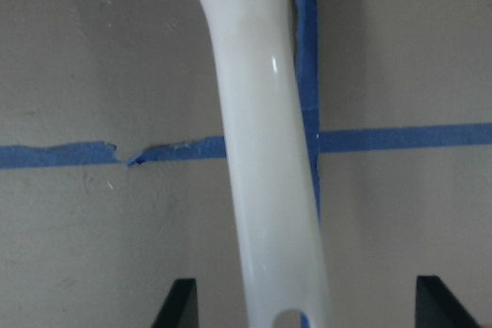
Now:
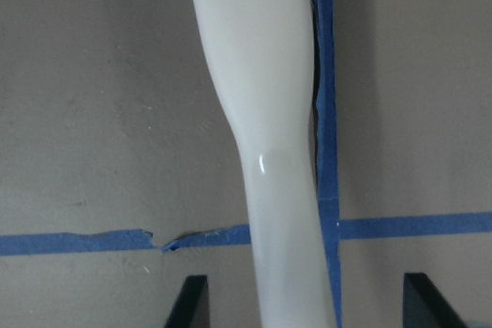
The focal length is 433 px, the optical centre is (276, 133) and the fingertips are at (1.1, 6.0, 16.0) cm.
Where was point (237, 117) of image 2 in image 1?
out of view
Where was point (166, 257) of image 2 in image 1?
[131, 172]
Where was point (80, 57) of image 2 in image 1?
out of view
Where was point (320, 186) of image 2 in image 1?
[300, 94]
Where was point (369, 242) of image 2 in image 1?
[351, 156]
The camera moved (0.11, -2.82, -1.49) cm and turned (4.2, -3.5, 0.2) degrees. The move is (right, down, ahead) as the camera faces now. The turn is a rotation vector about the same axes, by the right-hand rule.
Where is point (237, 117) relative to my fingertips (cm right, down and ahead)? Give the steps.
Match in image 1: out of view, so can't triangulate
Estimated depth ≈ 14.4 cm
Right of the camera = (x − centre x) × depth ÷ focal length = (237 − 276) × 14.4 ÷ 433 = -1.3 cm
Down from the camera = (y − centre y) × depth ÷ focal length = (117 − 133) × 14.4 ÷ 433 = -0.5 cm
From the fingertips = (right, down, depth) − fingertips = (-1.3, -0.5, 14.4) − (1.1, 6.0, 16.0) = (-2.4, -6.5, -1.6) cm
If I closed now, would that point be between the fingertips? no
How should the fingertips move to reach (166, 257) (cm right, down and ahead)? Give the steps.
Match in image 1: (131, 172)
Lens distortion: small
Without the rotation = (131, 172) rotated by (-4.2, 3.5, -0.2) degrees = (159, 204)
Shift in y = 204 − 257 = -53 px
Pixels from centre = 204 − 133 = 71 px
Depth = (focal length × move down − pixels from centre × move ahead) ÷ shift = (433 × (-2.82) − 71 × (-1.49)) ÷ (-53) = (-1221.06 − (-105.79)) ÷ (-53) = -1115.27 ÷ (-53) = 21.0 cm
Right of the camera = (x − centre x) × depth ÷ focal length = (166 − 276) × 21.0 ÷ 433 = -5.3 cm
Down from the camera = (y − centre y) × depth ÷ focal length = (257 − 133) × 21.0 ÷ 433 = 6.0 cm
From the fingertips = (right, down, depth) − fingertips = (-5.3, 6.0, 21.0) − (1.1, 6.0, 16.0) = (-6.4, 0.0, 5.0) cm
If I closed now, would that point be between the fingertips? no
